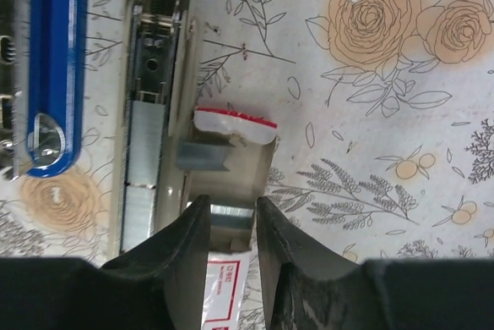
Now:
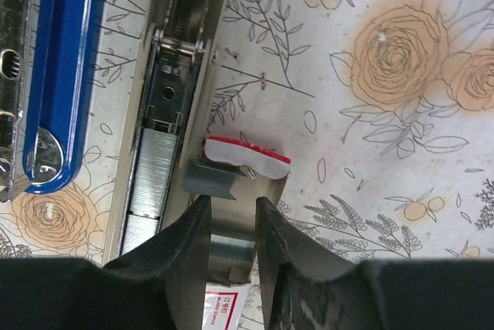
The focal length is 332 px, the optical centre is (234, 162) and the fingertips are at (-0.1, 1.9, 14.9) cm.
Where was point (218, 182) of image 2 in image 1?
[211, 158]
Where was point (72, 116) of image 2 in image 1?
[67, 100]
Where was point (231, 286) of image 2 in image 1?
[233, 254]
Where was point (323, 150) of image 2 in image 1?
[309, 114]
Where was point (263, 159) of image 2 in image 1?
[251, 126]
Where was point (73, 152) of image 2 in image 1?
[73, 136]
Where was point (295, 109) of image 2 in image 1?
[278, 76]
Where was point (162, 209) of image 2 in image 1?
[157, 177]
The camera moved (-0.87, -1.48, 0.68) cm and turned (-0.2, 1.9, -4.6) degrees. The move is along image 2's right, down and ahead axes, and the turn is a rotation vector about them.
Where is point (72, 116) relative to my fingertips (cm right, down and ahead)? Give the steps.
Match in image 1: (67, 100)
Lens distortion: small
Corrected for the turn = (67, 100) rotated by (0.2, -1.9, 4.6) degrees = (59, 84)
Shift in y = 84 - 116 = -32 px
Pixels from centre = 84 - 162 = -78 px
Depth = (focal length * move down - pixels from centre * move ahead) / shift = (332 * (-1.48) - (-78) * 0.68) / (-32) = (-491.36 - (-53.04)) / (-32) = -438.32 / (-32) = 13.7 cm
Right of the camera = (x - centre x) * depth / focal length = (72 - 234) * 13.7 / 332 = -6.7 cm
Down from the camera = (y - centre y) * depth / focal length = (116 - 162) * 13.7 / 332 = -1.9 cm
Offset = (right, down, depth) - fingertips = (-6.7, -1.9, 13.7) - (-0.1, 1.9, 14.9) = (-6.6, -3.8, -1.2) cm
If I closed now, would that point be between the fingertips? no
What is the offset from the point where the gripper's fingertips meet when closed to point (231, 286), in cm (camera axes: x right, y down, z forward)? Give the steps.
Match in image 1: (233, 254)
Lens distortion: small
Corrected for the turn = (233, 254) rotated by (0.2, -1.9, 4.6) degrees = (215, 252)
Shift in y = 252 - 286 = -34 px
Pixels from centre = 252 - 162 = 90 px
Depth = (focal length * move down - pixels from centre * move ahead) / shift = (332 * (-1.48) - 90 * 0.68) / (-34) = (-491.36 - 61.2) / (-34) = -552.56 / (-34) = 16.3 cm
Right of the camera = (x - centre x) * depth / focal length = (231 - 234) * 16.3 / 332 = -0.1 cm
Down from the camera = (y - centre y) * depth / focal length = (286 - 162) * 16.3 / 332 = 6.1 cm
Offset = (right, down, depth) - fingertips = (-0.1, 6.1, 16.3) - (-0.1, 1.9, 14.9) = (0.0, 4.2, 1.4) cm
If I closed now, would that point be between the fingertips? no
